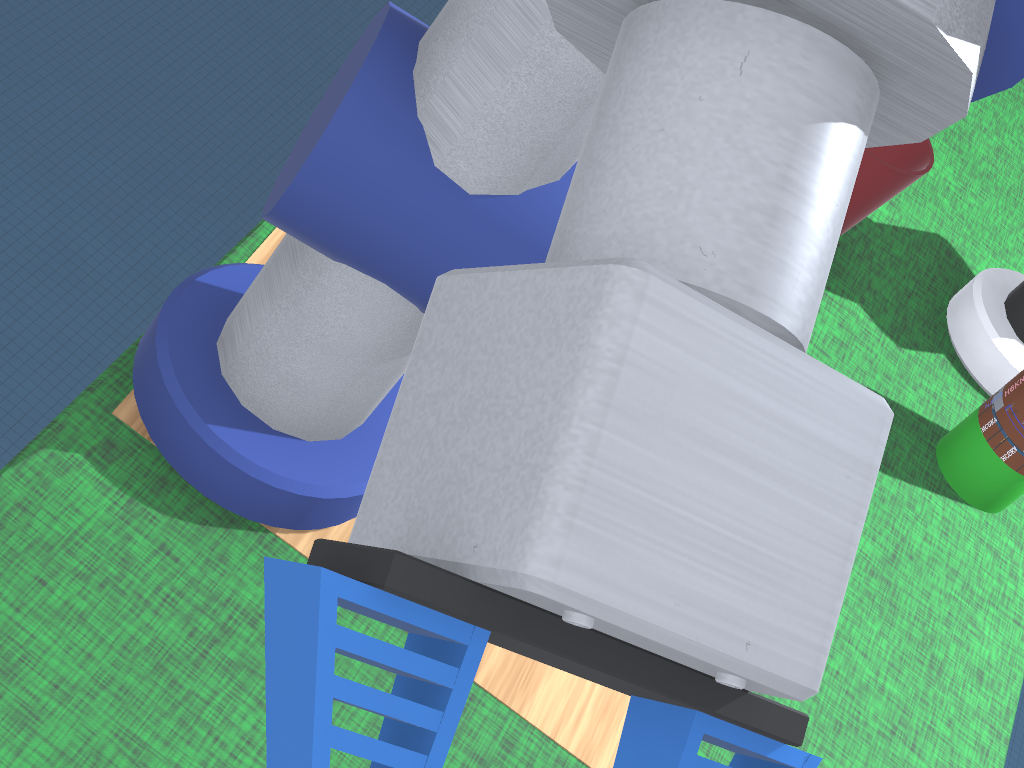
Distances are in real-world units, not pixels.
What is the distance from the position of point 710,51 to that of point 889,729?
736 mm

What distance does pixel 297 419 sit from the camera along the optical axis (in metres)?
0.808

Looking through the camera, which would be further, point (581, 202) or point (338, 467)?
point (338, 467)

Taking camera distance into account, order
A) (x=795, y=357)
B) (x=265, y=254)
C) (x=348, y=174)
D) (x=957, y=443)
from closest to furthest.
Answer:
(x=795, y=357) < (x=348, y=174) < (x=265, y=254) < (x=957, y=443)

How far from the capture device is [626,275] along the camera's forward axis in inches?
10.73

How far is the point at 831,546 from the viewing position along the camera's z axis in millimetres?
297

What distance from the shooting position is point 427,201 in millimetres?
705

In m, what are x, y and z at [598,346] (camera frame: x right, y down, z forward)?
(0.013, -0.006, 0.270)

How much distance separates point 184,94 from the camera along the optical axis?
241.4cm

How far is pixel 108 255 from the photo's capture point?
85.14 inches

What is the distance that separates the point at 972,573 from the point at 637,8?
0.848 m

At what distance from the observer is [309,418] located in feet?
2.651

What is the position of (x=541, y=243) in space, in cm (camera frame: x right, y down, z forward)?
(1.2, -5.6, 71.6)

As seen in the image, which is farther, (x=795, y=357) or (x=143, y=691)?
(x=143, y=691)

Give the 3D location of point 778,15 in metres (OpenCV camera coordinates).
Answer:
(0.044, -0.061, 0.299)

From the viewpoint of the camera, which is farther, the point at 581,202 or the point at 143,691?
the point at 143,691

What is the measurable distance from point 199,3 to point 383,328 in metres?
1.896

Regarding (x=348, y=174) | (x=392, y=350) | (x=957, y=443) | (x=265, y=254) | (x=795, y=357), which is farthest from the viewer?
(x=957, y=443)

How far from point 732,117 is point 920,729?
75.3 cm

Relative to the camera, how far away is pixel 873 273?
49.34 inches

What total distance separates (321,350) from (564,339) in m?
0.509

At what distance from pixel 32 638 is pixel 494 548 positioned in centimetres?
49.9

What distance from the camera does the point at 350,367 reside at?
0.783m
